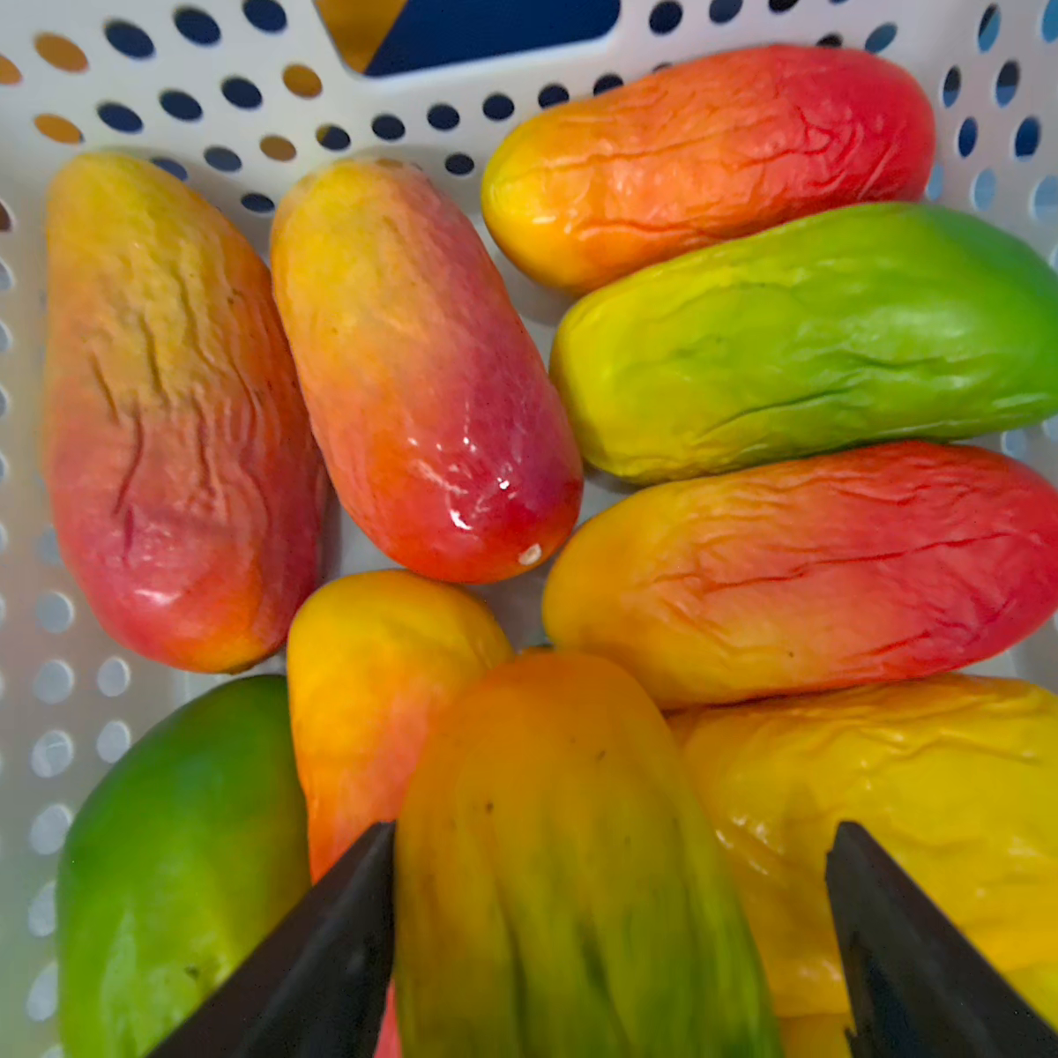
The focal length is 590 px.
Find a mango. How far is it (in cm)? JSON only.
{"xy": [743, 141], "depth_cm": 14.2}
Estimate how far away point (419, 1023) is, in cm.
7.0
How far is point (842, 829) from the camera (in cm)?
9.2
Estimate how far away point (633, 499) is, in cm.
13.6
